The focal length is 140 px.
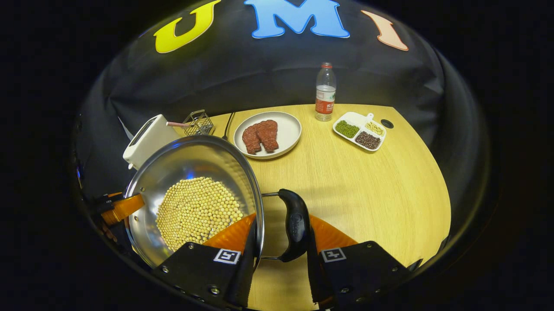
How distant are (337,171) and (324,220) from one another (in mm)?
138

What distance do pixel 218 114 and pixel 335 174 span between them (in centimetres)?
58.7

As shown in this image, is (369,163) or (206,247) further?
(369,163)

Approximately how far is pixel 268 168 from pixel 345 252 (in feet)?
1.033

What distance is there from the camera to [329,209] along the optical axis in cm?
26.5

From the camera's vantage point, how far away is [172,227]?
157mm

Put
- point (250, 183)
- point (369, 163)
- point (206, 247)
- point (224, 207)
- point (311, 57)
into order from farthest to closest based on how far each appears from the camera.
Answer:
1. point (311, 57)
2. point (369, 163)
3. point (224, 207)
4. point (250, 183)
5. point (206, 247)

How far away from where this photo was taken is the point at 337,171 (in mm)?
322

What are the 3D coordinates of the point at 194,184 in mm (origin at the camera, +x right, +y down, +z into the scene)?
(-150, 52, 213)

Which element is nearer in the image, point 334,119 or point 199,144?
point 199,144

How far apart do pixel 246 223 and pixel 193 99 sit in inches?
25.73

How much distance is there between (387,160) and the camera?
0.303 m

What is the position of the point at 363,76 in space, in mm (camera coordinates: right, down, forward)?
(346, -377, 380)

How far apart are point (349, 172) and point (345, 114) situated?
0.839ft

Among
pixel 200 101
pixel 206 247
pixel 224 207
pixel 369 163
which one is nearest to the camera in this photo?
pixel 206 247

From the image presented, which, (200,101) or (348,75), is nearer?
(348,75)

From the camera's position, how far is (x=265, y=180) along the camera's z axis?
0.343 m

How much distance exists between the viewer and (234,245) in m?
0.076

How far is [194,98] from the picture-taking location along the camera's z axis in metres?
0.499

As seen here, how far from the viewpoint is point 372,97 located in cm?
45.4

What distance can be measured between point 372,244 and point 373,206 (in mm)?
247

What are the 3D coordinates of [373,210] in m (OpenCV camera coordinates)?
(0.213, 0.131, 0.235)

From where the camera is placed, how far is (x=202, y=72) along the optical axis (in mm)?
401
